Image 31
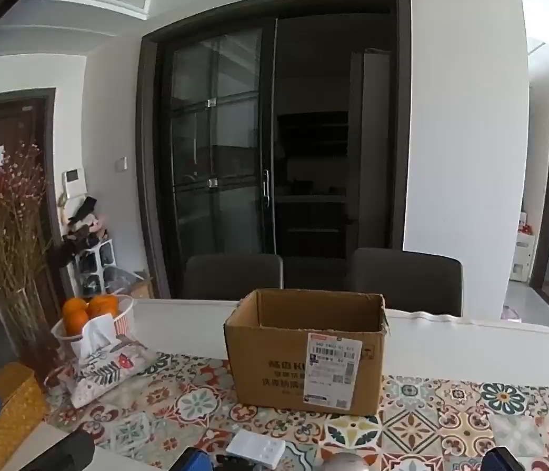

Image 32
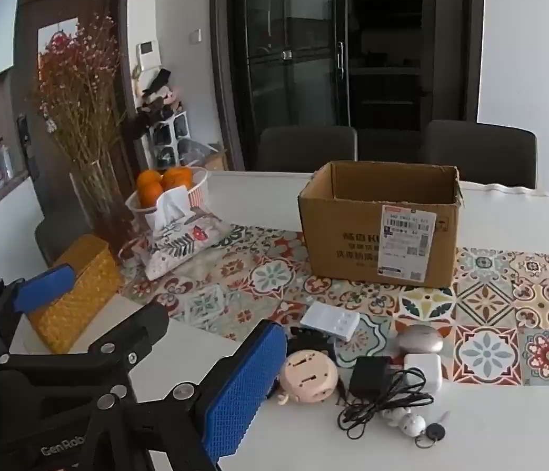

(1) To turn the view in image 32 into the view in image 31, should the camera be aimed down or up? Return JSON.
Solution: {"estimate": "up"}
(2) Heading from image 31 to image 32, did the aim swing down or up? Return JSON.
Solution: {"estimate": "down"}
